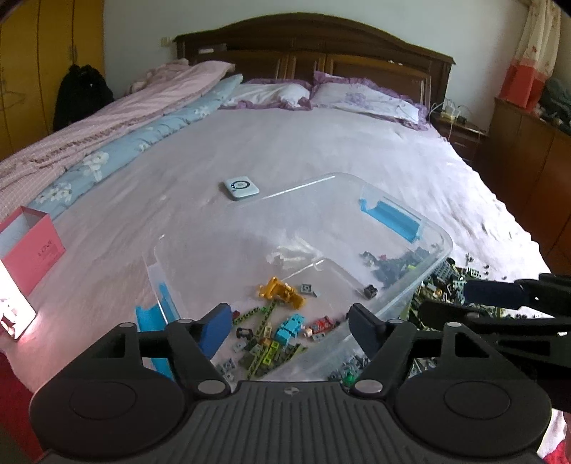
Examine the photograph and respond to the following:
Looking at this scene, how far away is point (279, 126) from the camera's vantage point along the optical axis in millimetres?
1046

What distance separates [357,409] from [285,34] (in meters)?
2.073

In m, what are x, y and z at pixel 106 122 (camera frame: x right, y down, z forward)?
(-0.636, -0.419, 0.685)

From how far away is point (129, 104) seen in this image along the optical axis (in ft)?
2.894

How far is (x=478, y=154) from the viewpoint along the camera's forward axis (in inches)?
58.07

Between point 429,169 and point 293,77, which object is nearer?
point 429,169

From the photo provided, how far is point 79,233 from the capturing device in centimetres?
45.4

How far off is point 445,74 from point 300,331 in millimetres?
2078

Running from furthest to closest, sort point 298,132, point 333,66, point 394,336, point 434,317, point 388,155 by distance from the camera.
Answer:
point 333,66 → point 298,132 → point 388,155 → point 434,317 → point 394,336

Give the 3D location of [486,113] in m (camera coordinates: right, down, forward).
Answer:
(1.568, -1.052, 1.516)

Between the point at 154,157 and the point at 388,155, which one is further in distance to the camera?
the point at 388,155

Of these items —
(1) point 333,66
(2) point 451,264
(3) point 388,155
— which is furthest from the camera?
(1) point 333,66

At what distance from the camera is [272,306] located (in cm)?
34.6

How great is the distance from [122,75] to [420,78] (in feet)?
8.368

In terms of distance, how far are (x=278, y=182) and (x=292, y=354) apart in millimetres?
440

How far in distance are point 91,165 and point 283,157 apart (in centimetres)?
60.5

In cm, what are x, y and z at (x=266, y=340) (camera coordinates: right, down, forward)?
(-3.1, 11.6, 30.8)

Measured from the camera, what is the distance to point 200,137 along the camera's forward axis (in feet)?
3.031

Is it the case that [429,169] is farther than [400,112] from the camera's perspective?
No

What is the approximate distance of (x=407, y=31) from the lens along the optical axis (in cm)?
130.3

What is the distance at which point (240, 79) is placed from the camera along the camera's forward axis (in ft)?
5.024

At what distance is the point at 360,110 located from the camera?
1.384 metres

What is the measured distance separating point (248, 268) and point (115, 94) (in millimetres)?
2635
